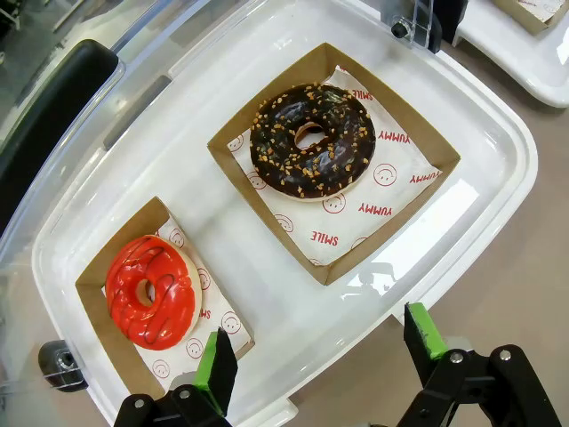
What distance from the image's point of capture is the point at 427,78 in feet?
0.748

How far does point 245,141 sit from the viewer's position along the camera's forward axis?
0.251 meters

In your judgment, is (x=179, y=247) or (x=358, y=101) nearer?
(x=358, y=101)

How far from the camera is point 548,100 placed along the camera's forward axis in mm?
196

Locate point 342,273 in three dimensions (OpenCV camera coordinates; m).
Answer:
(0.041, 0.039, 0.218)

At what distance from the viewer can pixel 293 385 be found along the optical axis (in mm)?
216

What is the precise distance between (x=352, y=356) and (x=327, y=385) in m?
0.032

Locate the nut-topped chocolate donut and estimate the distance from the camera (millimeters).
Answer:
[309, 141], 238 millimeters

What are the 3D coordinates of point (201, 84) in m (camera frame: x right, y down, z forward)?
(-0.078, -0.127, 0.285)

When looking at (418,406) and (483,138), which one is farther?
(483,138)

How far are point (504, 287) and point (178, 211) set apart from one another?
11.07 inches

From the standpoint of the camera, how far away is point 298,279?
24.1cm

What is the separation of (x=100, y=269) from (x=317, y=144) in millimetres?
224

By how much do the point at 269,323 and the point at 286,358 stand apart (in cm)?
3.1

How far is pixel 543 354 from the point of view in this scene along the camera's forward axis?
19.1 centimetres

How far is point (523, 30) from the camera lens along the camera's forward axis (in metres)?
0.220

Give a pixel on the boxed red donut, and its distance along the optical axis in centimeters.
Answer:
(150, 290), 24.9 centimeters

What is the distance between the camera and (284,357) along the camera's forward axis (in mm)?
233
